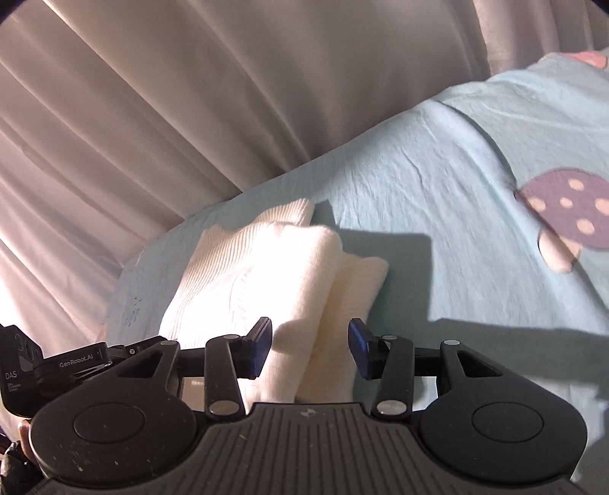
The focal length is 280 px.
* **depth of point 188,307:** 26.1 cm
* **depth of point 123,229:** 63.5 cm
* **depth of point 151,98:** 34.2 cm
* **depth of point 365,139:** 32.8 cm
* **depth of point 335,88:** 38.1 cm
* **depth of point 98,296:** 78.3 cm
